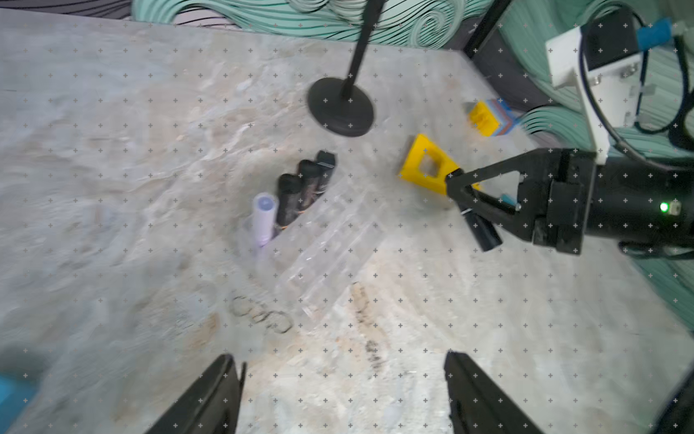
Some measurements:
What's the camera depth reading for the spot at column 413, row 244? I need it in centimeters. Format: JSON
{"result_cm": 36.3}
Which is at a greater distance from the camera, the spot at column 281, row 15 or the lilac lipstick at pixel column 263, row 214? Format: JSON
{"result": "spot at column 281, row 15"}
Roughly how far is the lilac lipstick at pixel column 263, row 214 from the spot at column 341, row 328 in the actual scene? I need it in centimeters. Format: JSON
{"result_cm": 14.7}
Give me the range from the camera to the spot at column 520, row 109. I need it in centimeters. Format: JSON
{"result_cm": 67.6}
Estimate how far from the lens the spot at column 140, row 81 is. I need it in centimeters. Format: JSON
{"result_cm": 34.3}
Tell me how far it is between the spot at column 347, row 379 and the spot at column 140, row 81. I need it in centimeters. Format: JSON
{"result_cm": 40.7}
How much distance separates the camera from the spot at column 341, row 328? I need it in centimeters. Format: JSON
{"result_cm": 28.4}
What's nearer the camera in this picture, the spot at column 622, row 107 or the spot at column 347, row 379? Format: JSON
{"result": "spot at column 622, row 107"}
